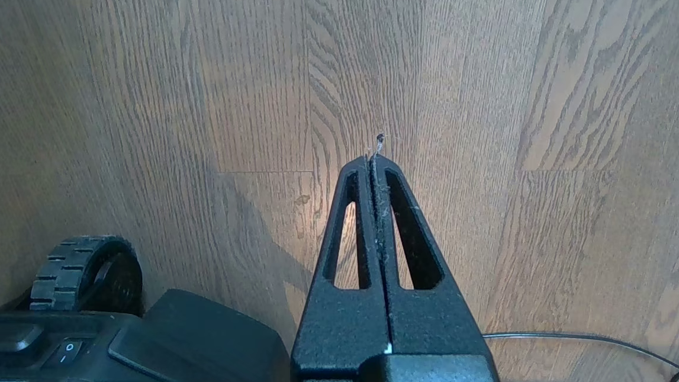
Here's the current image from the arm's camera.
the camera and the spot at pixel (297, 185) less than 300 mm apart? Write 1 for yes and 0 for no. 0
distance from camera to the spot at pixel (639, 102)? The spot at pixel (639, 102) sits about 43.4 cm away.
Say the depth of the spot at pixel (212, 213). The depth is 51.2 cm.
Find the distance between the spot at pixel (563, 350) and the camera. Its depth is about 59.0 cm.
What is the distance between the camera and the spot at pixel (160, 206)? 51.0 cm, roughly.
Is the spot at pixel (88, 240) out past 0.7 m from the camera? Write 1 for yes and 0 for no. 0
